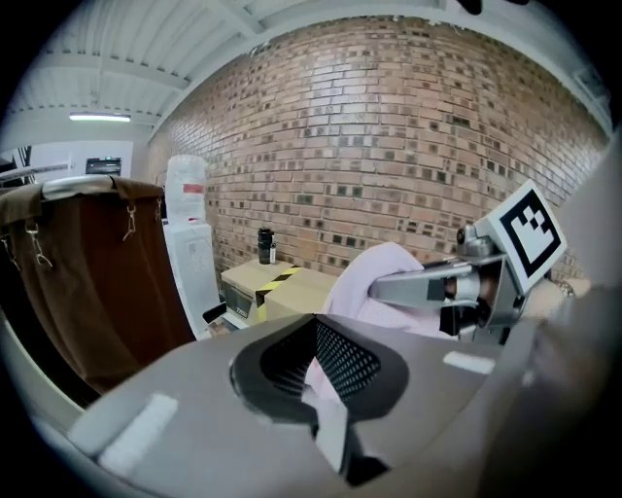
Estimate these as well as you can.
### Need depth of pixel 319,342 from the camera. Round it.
The distance from the camera to pixel 319,342 is 0.10 m.

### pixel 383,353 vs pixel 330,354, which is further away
Ranking pixel 383,353 and pixel 330,354 by depth, the farther comes out as pixel 330,354.

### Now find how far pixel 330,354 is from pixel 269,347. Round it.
The straight-line distance between pixel 269,347 and pixel 330,354 is 0.05 m.

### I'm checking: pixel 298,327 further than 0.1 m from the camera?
No.

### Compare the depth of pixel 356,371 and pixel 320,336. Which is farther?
Of pixel 356,371 and pixel 320,336, the one with the larger depth is pixel 320,336.

